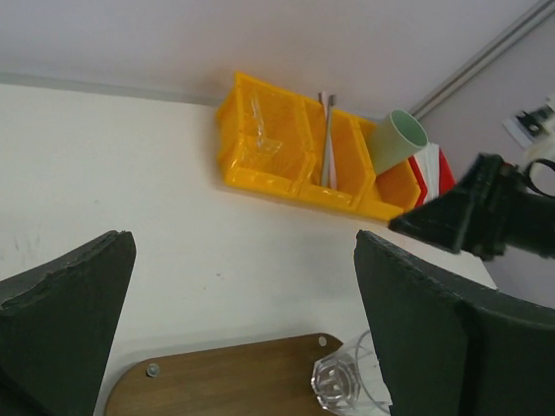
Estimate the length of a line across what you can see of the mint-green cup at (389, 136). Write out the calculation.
Actual size ≈ 7.5 cm
Opposite edges: (380, 122), (404, 158)
Size in pixels = √((404 − 380)² + (158 − 122)²) = 43 px
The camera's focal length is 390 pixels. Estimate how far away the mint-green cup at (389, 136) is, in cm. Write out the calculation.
Distance from the camera = focal length × actual size / size in pixels = 390 × 7.5 / 43 = 68.0 cm
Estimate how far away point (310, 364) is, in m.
0.455
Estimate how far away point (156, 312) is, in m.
0.428
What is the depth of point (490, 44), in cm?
79.6
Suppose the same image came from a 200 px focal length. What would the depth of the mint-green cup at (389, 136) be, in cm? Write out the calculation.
Distance from the camera = focal length × actual size / size in pixels = 200 × 7.5 / 43 = 34.9 cm
